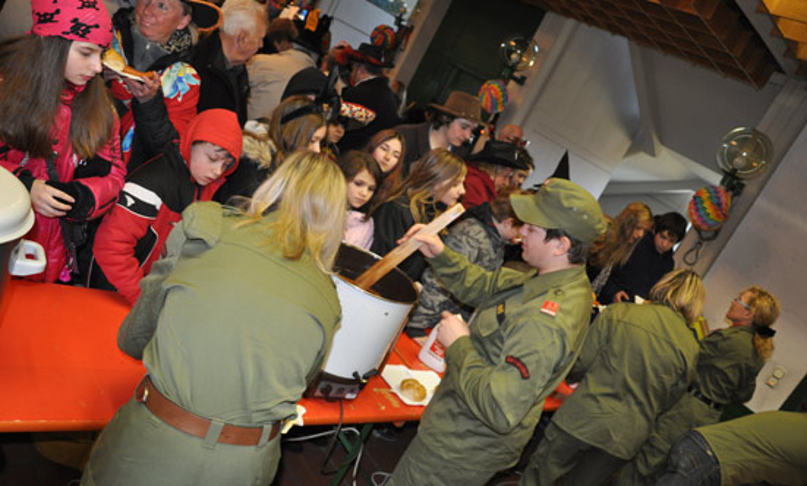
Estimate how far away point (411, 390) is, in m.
2.838
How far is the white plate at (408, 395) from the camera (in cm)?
297.1
